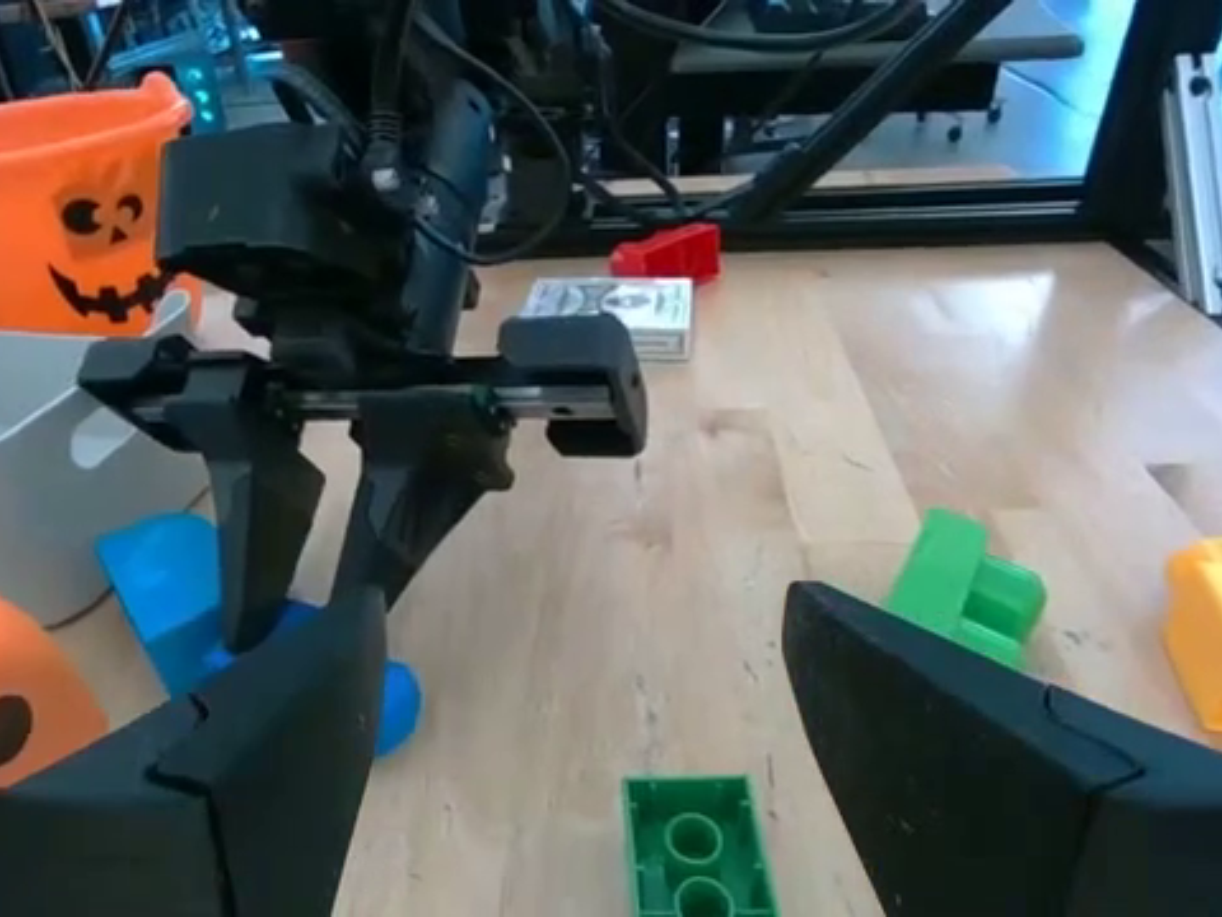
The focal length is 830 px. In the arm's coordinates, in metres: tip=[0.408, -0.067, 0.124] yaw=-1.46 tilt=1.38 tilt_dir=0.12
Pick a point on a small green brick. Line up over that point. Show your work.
Small green brick: pixel (696, 864)
Going straight down, the gripper lands: below the image
Offset right in the image ≈ 0.027 m
Offset up in the image ≈ 0.029 m
Image right, in the arm's axes = (cos(yaw), sin(yaw)) = (cos(-1.46), sin(-1.46)) = (0.111, -0.994)
Image up, in the arm's axes = (-sin(yaw), cos(yaw)) = (0.994, 0.111)
Move = offset right * image right + offset up * image up = 0.027 * (0.111, -0.994) + 0.029 * (0.994, 0.111) = (0.032, -0.024) m
Goal = tip + move = (0.408, -0.067) + (0.032, -0.024) = (0.440, -0.091) m
Length of the move = sqrt(0.032^2 + (-0.024)^2) = 0.040 m
Lined up already (within 0.02 m)? 0.040 >= 0.02, so no
